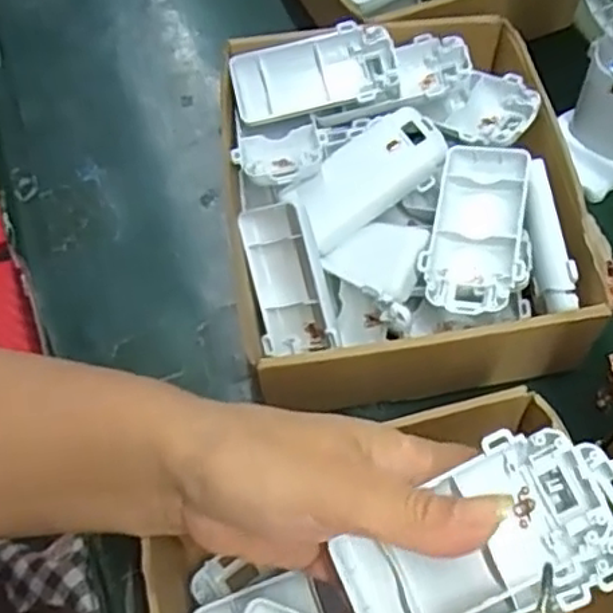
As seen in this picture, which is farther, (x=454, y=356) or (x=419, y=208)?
(x=419, y=208)

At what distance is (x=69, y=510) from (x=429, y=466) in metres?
0.141

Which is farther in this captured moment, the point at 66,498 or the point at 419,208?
the point at 419,208

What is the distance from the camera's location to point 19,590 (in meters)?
0.444

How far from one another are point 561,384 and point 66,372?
0.840 ft

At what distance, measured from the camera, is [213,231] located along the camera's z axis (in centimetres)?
46.6

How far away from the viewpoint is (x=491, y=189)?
405 mm

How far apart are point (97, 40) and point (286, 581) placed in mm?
395

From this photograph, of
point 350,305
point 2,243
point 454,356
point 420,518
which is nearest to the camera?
point 420,518

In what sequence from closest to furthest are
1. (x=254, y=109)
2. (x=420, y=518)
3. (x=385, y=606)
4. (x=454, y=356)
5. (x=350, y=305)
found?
(x=420, y=518)
(x=385, y=606)
(x=454, y=356)
(x=350, y=305)
(x=254, y=109)

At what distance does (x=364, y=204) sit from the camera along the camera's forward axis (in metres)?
0.414

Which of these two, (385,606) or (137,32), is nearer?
(385,606)

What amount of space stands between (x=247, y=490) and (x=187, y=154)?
295mm

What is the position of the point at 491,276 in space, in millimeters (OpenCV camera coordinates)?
(94, -15, 383)

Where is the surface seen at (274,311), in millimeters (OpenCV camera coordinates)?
(-16, 2, 413)

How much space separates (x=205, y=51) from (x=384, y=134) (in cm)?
19.9

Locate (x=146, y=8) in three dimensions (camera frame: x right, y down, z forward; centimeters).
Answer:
(-11.8, -22.3, 57.8)

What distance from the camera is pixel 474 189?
1.339 ft

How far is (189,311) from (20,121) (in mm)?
175

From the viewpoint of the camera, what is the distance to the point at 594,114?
446 mm

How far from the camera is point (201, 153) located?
0.503 m

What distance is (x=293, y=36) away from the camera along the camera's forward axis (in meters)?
0.445

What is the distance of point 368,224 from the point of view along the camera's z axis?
417mm
